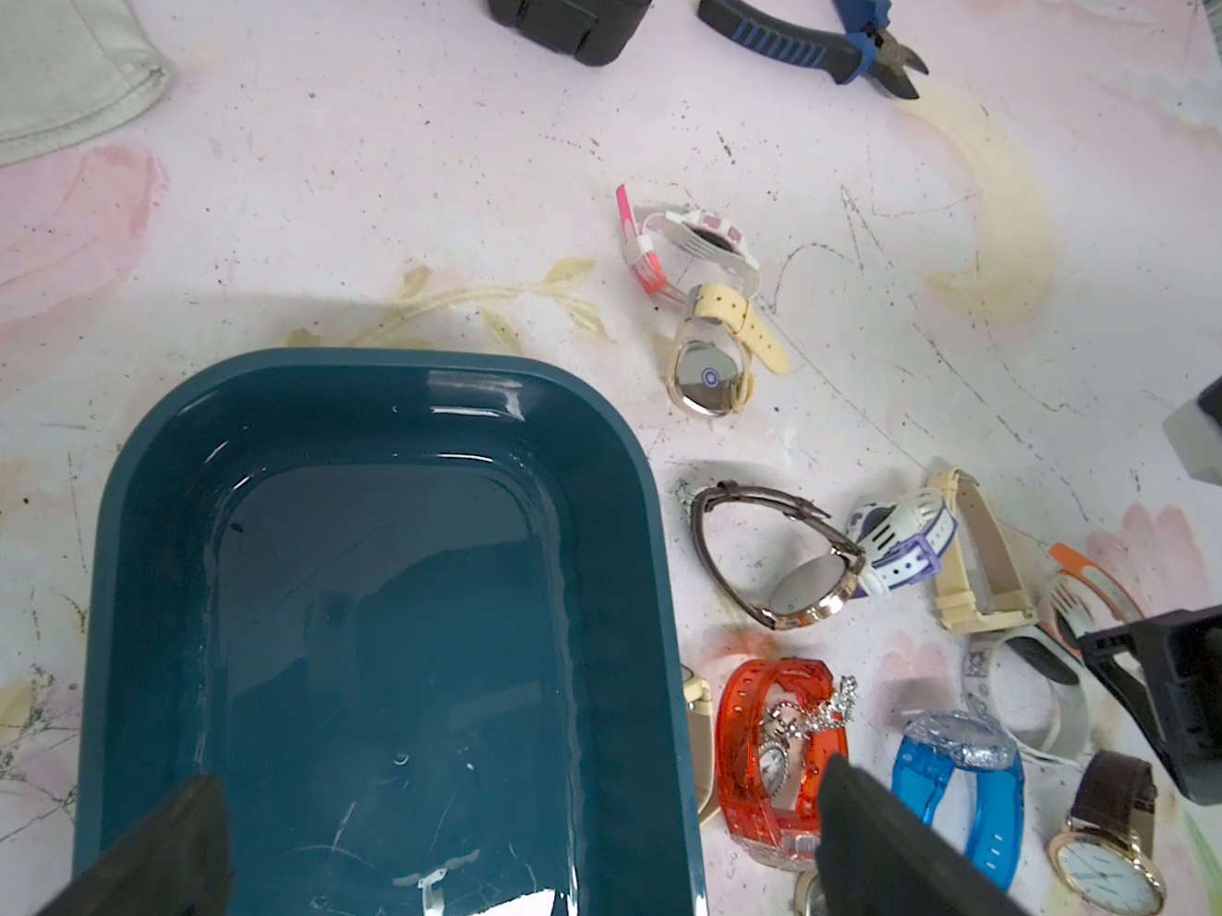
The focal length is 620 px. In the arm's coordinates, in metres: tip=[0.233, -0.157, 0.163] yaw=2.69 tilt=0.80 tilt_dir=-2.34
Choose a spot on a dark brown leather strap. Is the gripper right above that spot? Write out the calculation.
Dark brown leather strap: at (1115, 801)
Spot straight below the gripper: (406, 713)
Error right in the image ≈ 0.330 m
Error up in the image ≈ -0.042 m
Image right, in the arm's axes = (cos(yaw), sin(yaw)) = (cos(2.69), sin(2.69)) = (-0.900, 0.436)
Image up, in the arm's axes = (-sin(yaw), cos(yaw)) = (-0.436, -0.900)
Move = error right · image right + error up · image up = 0.330 · (-0.900, 0.436) + (-0.042) · (-0.436, -0.900) = (-0.279, 0.182) m
New position = tip + move = (0.233, -0.157) + (-0.279, 0.182) = (-0.046, 0.025) m
Distance to move = √((-0.279)² + 0.182²) = 0.333 m
Lined up (within 0.02 m)? 0.333 ≥ 0.02, so no
